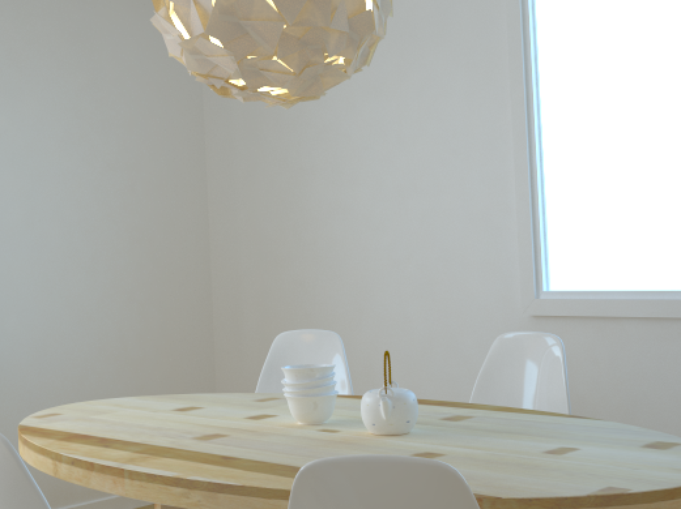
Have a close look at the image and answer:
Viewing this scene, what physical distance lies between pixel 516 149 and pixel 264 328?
66.5 inches

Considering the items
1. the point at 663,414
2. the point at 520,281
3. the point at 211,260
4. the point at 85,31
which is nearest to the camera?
the point at 663,414

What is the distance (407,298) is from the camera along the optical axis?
197 inches

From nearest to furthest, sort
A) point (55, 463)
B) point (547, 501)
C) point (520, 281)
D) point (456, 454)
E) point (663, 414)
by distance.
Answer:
point (547, 501), point (456, 454), point (55, 463), point (663, 414), point (520, 281)

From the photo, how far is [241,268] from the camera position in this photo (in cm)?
570

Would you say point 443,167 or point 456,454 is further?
point 443,167

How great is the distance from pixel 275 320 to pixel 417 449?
2.85m

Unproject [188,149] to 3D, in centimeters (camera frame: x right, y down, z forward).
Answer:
(-76, -53, 576)

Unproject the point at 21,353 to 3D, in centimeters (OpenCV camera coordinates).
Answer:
(-140, 43, 503)

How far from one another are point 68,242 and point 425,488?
12.3 feet

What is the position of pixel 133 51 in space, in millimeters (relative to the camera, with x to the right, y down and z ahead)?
(-999, -983, 5524)

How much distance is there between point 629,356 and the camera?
14.1 feet

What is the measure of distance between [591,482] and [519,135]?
7.79ft

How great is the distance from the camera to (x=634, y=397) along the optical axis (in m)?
4.29

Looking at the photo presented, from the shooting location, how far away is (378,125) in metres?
5.06

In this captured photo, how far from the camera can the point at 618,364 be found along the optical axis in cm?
433

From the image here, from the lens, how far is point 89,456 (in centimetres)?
282

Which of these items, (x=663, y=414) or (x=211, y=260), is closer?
(x=663, y=414)

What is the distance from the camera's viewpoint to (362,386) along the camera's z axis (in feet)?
17.0

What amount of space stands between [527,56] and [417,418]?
6.04ft

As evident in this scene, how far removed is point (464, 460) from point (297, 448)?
1.44ft

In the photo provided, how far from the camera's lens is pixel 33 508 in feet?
7.18

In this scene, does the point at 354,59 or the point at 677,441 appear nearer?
the point at 677,441
